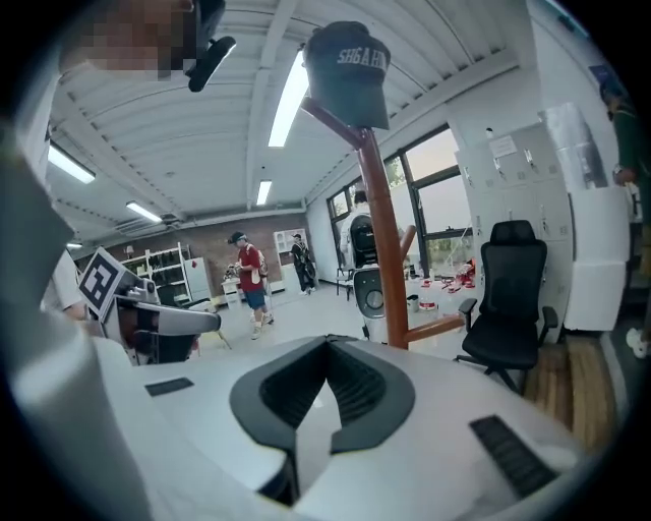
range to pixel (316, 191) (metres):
4.841
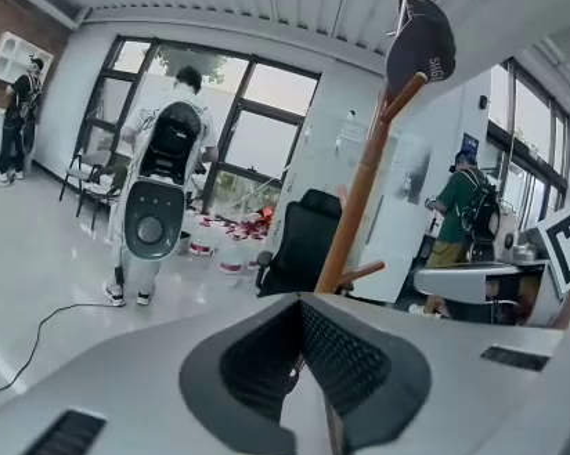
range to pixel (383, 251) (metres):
2.034
